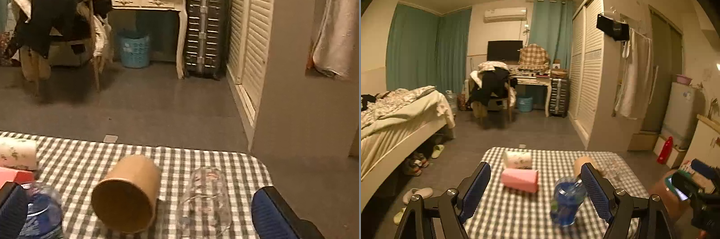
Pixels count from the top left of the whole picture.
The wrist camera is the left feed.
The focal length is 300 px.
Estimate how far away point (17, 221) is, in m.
0.10
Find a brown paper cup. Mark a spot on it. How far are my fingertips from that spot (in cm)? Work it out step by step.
Where the fingertips would meet: pixel (143, 186), depth ~ 12.9 cm
Brown paper cup: pixel (127, 195), depth ~ 43.9 cm
Ahead = object depth - fingertip depth = 43.9 - 12.9 = 31.0 cm
Right of the fingertips ~ -2.2 cm
Down from the fingertips ~ 10.3 cm
Distance = sqrt(ahead**2 + right**2 + down**2) = sqrt(31.0**2 + (-2.2)**2 + 10.3**2) = 32.7 cm
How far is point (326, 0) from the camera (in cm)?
110.6
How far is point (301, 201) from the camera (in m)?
1.13
